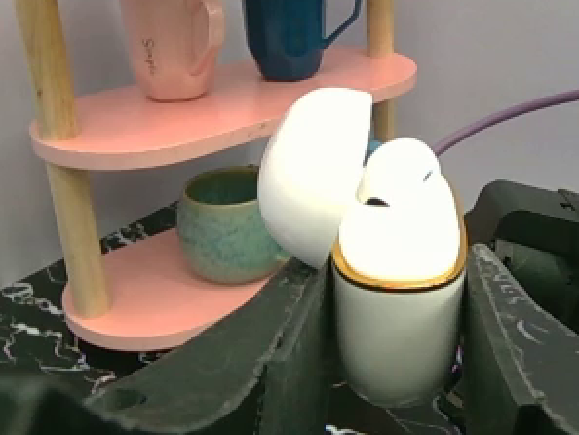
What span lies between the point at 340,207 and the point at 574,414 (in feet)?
0.22

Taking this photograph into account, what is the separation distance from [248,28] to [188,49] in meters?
0.09

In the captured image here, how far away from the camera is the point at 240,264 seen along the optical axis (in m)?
0.72

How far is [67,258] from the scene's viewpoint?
687 millimetres

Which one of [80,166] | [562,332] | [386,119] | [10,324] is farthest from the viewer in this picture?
[386,119]

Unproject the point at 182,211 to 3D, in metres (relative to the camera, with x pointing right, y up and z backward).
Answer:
(-0.097, 0.007, -0.727)

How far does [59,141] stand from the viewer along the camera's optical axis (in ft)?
2.07

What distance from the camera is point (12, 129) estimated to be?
0.79 m

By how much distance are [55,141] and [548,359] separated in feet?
1.94

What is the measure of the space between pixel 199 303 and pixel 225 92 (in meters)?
0.20

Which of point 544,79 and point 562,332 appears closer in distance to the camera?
point 562,332

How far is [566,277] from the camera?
1.179 feet

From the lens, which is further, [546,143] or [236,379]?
[546,143]

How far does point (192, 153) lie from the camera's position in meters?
0.62

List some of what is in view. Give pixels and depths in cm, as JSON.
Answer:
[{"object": "white charging case", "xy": [398, 318], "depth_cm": 11.9}]

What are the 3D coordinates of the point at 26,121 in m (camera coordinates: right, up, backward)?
(-0.258, 0.097, -0.794)

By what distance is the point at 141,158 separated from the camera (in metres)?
0.61

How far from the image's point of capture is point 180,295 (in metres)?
0.72
